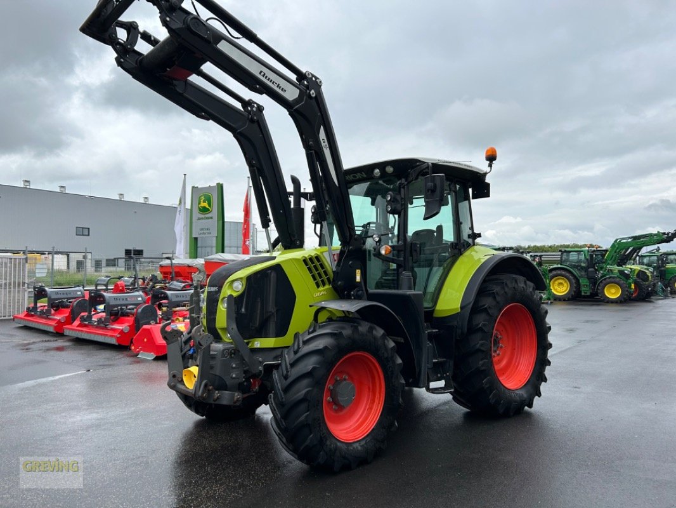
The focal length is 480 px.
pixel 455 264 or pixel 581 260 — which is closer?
pixel 455 264

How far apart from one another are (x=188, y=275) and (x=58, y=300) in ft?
20.4

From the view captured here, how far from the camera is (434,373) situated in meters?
4.51

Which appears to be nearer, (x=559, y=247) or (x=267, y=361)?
(x=267, y=361)

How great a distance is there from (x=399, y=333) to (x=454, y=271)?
109cm

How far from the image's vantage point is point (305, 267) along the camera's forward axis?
4188 millimetres

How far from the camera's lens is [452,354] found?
4578mm

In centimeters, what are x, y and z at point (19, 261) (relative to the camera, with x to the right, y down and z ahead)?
(-975, 22, 1482)

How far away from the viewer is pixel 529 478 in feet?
11.4

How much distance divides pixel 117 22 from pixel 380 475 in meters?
3.98

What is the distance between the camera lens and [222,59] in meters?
3.55

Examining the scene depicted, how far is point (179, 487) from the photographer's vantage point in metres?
3.37

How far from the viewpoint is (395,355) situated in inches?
152

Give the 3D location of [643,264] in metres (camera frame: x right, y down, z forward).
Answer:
(16.52, 0.57, 26.16)

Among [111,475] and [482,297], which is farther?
[482,297]

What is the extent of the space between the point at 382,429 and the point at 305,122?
2.55m

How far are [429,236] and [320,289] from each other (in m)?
1.32

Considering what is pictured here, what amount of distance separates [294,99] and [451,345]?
263cm

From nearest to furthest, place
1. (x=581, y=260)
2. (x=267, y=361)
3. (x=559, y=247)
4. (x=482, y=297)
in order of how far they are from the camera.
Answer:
(x=267, y=361), (x=482, y=297), (x=581, y=260), (x=559, y=247)

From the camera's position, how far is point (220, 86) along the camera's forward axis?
428 cm

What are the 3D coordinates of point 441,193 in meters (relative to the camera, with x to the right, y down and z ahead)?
(0.85, -0.49, 3.99)

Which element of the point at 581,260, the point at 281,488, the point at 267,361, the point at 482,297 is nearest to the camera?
the point at 281,488

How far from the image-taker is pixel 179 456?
12.8 feet
